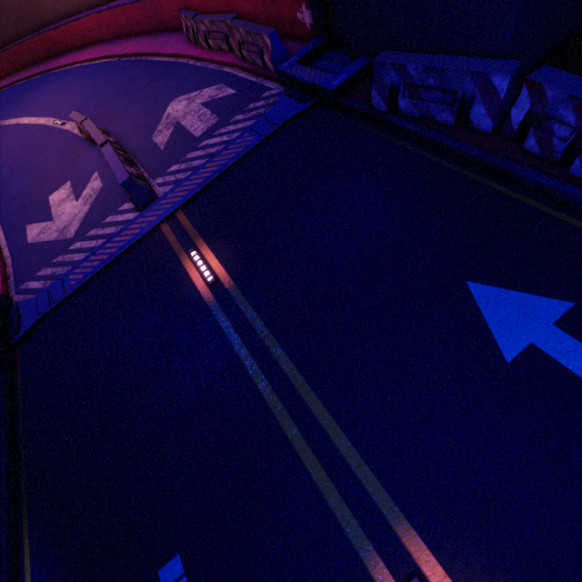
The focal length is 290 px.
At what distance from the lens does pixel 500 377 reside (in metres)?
3.56

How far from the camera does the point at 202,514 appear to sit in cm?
397

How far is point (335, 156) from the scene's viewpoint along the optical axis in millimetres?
6328

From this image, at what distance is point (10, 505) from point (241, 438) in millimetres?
4323

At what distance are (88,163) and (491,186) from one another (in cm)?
1232

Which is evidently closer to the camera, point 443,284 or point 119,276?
point 443,284

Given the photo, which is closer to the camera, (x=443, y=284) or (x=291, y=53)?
(x=443, y=284)

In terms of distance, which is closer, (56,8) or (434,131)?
(434,131)

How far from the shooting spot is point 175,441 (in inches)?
180

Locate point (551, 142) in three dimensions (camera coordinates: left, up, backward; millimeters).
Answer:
(-3774, 2154, -4215)

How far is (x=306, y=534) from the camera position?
138 inches

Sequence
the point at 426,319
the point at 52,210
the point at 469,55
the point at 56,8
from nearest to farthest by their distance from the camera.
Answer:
the point at 426,319 < the point at 469,55 < the point at 52,210 < the point at 56,8

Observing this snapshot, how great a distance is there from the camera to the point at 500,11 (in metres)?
4.39

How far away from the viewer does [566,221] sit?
13.6 ft

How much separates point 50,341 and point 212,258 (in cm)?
430

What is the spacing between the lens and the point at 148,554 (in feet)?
13.0

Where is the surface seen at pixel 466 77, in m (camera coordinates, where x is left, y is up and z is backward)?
(-2.87, 3.47, -4.74)

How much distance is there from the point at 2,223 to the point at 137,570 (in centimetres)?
1239

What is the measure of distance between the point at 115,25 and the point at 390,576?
24.0m

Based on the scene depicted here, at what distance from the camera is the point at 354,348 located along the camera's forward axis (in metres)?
4.31

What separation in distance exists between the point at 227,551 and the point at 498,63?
26.0 ft

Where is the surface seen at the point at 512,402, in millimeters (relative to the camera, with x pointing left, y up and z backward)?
(-2601, -1308, -3418)

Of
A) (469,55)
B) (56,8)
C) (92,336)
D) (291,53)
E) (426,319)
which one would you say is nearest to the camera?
(426,319)
